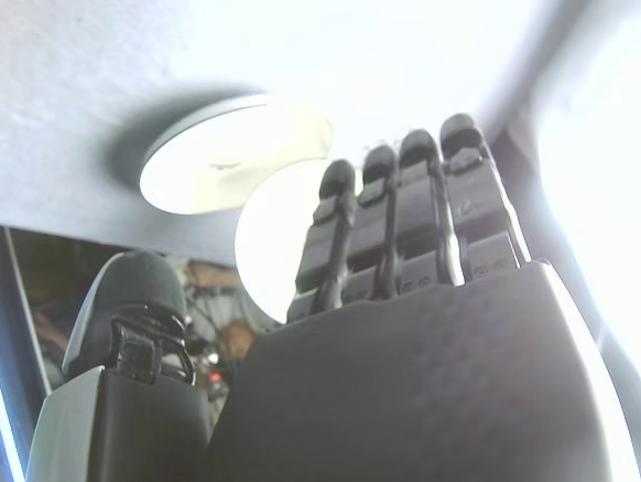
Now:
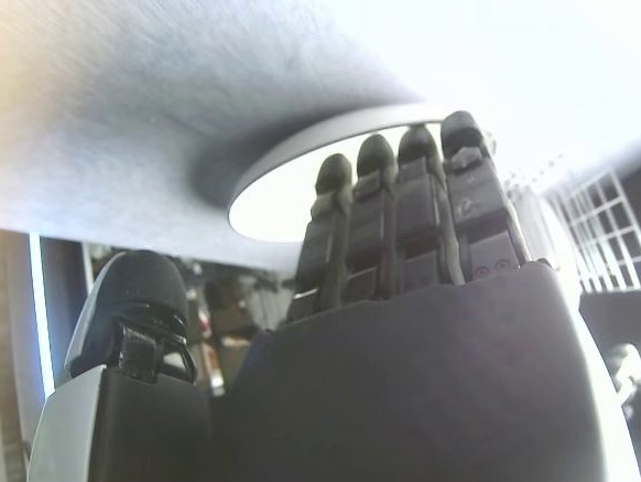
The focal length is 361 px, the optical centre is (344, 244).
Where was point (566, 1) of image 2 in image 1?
[346, 23]
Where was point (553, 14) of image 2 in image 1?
[342, 32]
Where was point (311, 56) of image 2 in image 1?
[180, 67]
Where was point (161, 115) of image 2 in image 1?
[80, 112]
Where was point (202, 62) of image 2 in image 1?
[105, 74]
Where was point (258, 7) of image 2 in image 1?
[136, 39]
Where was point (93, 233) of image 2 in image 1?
[28, 219]
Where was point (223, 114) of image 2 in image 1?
[125, 109]
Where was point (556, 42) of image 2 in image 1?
[355, 49]
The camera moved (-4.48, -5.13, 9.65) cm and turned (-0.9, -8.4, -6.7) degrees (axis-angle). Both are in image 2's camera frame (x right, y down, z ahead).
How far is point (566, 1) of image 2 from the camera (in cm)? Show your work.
In image 1: (346, 23)
Lens distortion: small
Corrected for the turn = (346, 23) rotated by (0.9, 8.4, 6.7) degrees = (427, 16)
Parallax in x = 427 - 566 = -139 px
Pixels from centre = 427 - 344 = 83 px
Depth = (focal length × move right - pixels from centre × move ahead) / parallax = (361 × (-4.48) - 83 × 9.65) / (-139) = (-1617.28 - 800.95) / (-139) = -2418.23 / (-139) = 17.4 cm
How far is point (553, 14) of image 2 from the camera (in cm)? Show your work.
In image 1: (342, 32)
Lens distortion: small
Corrected for the turn = (342, 32) rotated by (0.9, 8.4, 6.7) degrees = (421, 25)
Parallax in x = 421 - 553 = -132 px
Pixels from centre = 421 - 344 = 77 px
Depth = (focal length × move right - pixels from centre × move ahead) / parallax = (361 × (-4.48) - 77 × 9.65) / (-132) = (-1617.28 - 743.05) / (-132) = -2360.33 / (-132) = 17.9 cm
